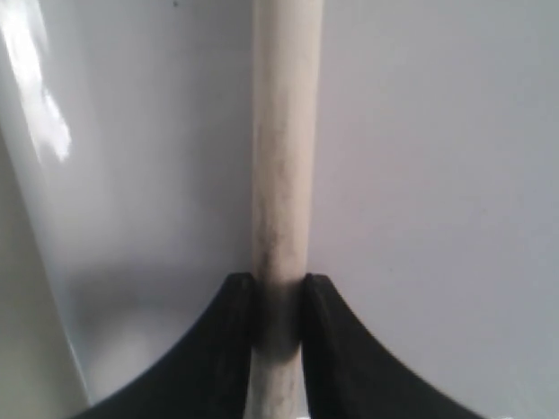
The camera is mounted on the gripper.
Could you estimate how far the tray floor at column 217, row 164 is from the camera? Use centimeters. Approximately 11.9 cm
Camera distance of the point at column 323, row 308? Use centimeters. Approximately 9.6 cm
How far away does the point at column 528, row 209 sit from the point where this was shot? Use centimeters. Approximately 12.0 cm
